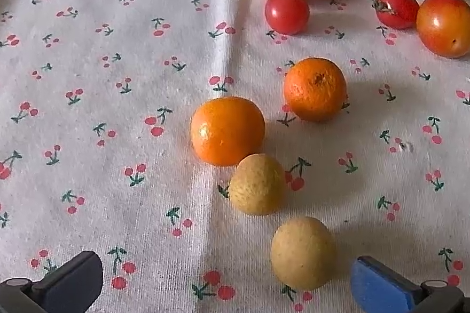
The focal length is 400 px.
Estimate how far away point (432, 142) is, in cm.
19.8
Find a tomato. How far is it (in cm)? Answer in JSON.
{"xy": [288, 13], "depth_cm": 22.7}
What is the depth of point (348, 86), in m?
0.218
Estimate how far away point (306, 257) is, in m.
0.146
